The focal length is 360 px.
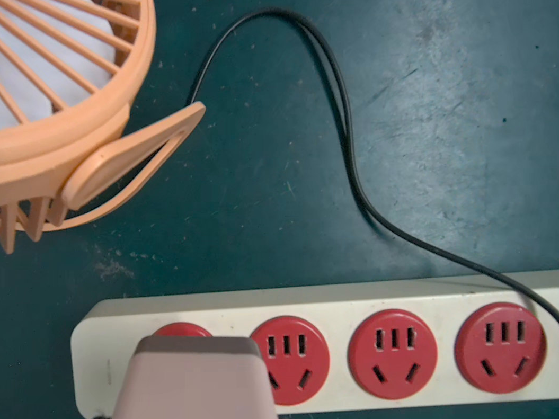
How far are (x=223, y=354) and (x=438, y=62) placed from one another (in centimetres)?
17.0

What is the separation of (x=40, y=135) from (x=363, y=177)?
150mm

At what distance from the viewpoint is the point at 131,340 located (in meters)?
0.139

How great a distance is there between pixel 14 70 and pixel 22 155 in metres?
0.025

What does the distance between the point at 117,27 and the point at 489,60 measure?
0.176 m

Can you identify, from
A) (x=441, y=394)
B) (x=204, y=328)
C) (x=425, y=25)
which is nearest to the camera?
(x=204, y=328)

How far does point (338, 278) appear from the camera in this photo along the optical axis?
0.188m

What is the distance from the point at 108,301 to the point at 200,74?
0.112 metres

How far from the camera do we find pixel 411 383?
0.162m

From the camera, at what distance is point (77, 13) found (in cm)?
9.4

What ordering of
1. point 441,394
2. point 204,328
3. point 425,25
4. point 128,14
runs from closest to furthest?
1. point 128,14
2. point 204,328
3. point 441,394
4. point 425,25

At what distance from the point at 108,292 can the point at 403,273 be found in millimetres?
148

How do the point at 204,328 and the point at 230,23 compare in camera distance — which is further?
the point at 230,23

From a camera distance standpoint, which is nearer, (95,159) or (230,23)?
(95,159)

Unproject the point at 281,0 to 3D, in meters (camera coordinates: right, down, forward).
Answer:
(-0.002, -0.092, 0.181)

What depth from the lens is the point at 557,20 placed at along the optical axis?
0.690 ft

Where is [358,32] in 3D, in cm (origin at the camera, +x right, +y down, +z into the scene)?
(3.4, -7.8, 18.9)

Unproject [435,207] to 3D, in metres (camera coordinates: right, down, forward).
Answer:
(0.073, 0.000, 0.199)

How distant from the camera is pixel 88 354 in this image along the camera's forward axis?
0.134 metres

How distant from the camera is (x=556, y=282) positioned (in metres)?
0.188

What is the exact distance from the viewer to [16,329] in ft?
0.497

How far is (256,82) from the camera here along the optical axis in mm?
179

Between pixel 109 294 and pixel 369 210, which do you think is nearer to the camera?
pixel 109 294
